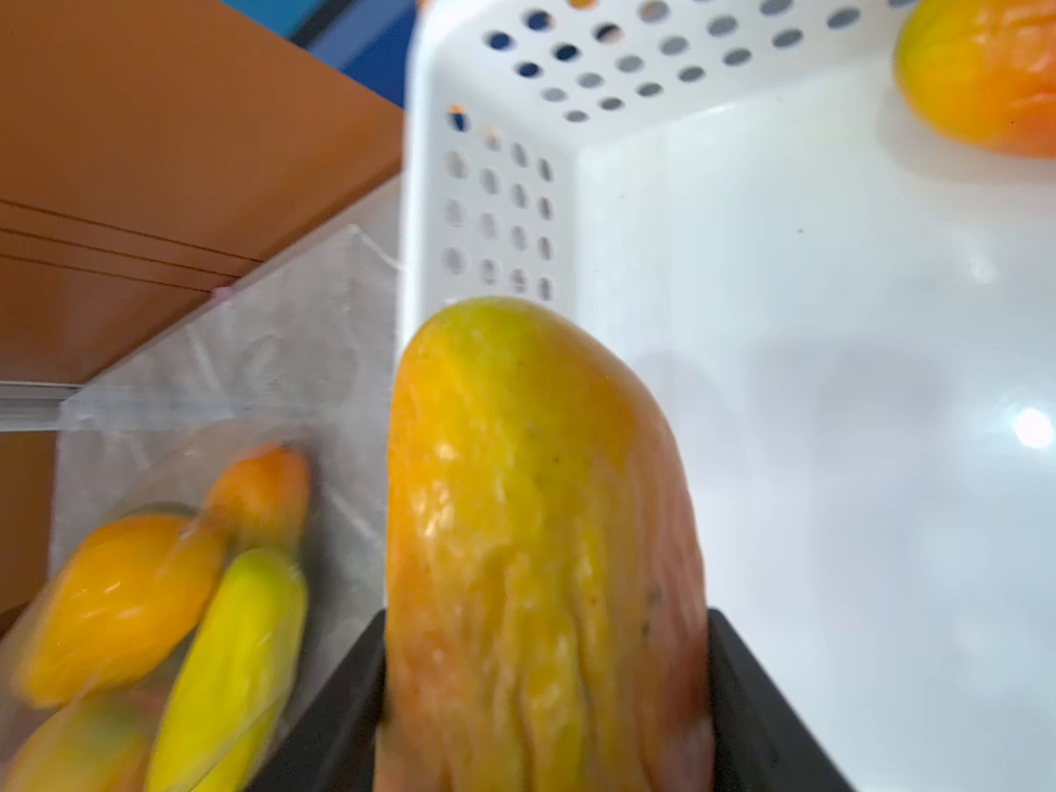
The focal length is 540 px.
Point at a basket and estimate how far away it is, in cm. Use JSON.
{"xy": [986, 371], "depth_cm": 14.6}
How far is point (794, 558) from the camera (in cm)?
16.7
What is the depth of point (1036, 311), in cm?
14.2
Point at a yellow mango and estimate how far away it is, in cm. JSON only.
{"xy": [234, 680], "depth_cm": 23.9}
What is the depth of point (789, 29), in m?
0.162
